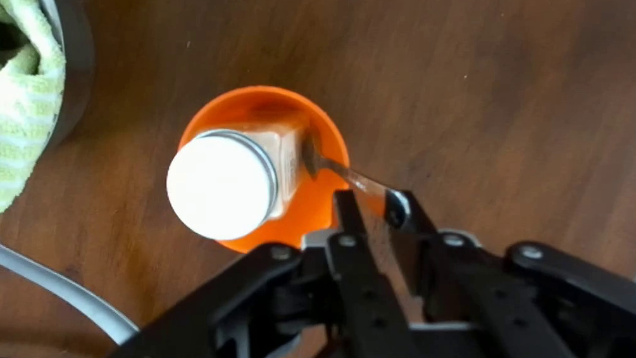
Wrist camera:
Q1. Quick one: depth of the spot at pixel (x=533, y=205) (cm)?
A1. 32.2

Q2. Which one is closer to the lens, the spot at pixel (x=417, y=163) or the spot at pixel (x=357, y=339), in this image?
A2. spot at pixel (x=357, y=339)

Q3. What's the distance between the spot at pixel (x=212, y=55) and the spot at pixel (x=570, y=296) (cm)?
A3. 22.6

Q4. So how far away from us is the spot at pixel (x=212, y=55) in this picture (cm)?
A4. 27.3

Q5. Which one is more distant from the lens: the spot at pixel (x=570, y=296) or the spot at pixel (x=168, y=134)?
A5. spot at pixel (x=168, y=134)

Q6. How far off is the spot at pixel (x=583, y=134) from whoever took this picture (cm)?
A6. 31.3

